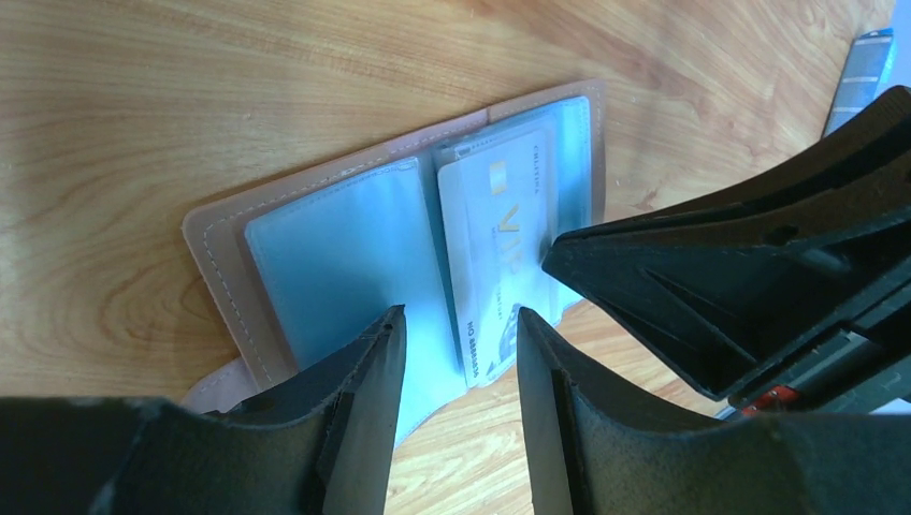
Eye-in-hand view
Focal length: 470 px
The white VIP credit card's position minus the fingertip position, in camera axes x right, y down, z forward, units of centimetres: what is it? Answer: 1.3, -4.3, 1.3
